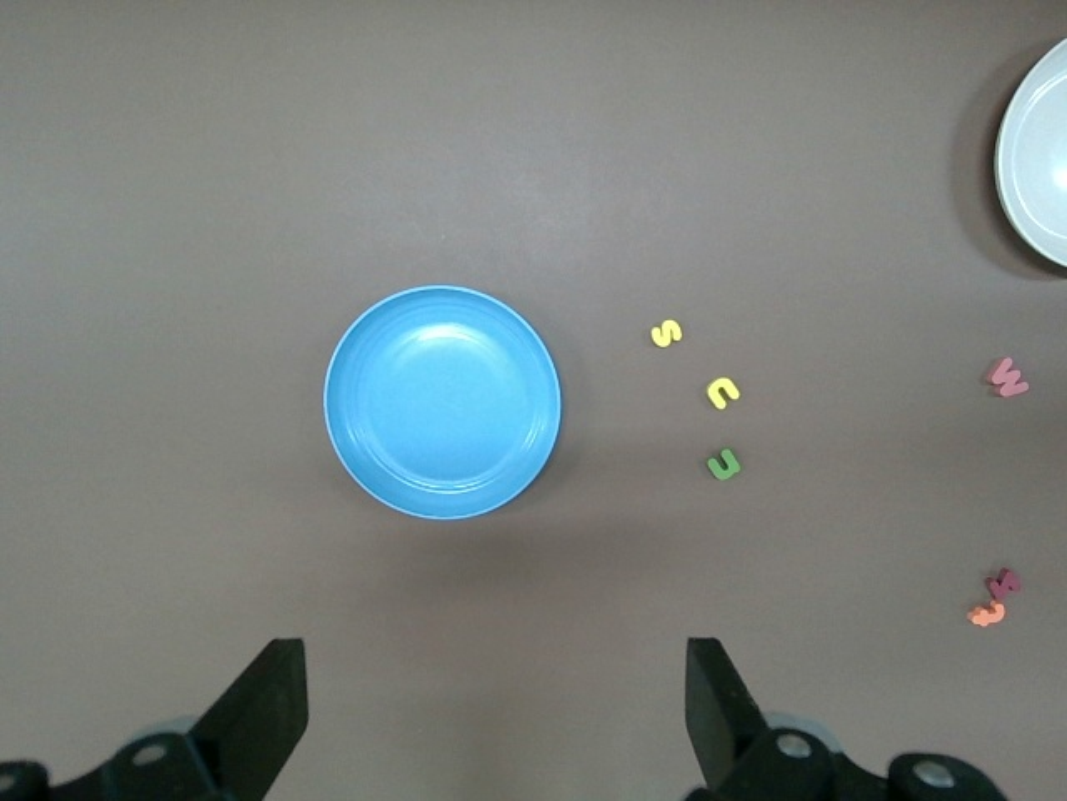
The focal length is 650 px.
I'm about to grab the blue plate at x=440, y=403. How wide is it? About 19.8 cm, judging by the image.
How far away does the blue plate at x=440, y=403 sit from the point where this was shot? 56.0 cm from the camera.
